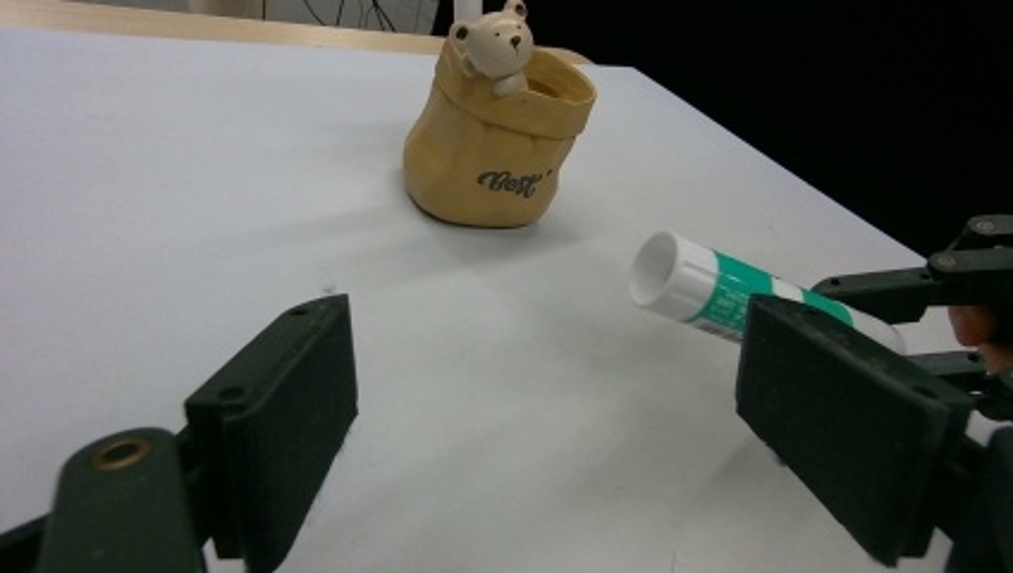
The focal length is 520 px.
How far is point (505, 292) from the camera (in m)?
0.245
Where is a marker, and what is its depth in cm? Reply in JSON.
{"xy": [694, 285], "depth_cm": 15.2}
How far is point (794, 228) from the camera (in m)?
0.423
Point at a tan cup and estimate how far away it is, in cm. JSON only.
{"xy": [490, 142], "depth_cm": 23.7}
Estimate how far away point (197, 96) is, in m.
0.282
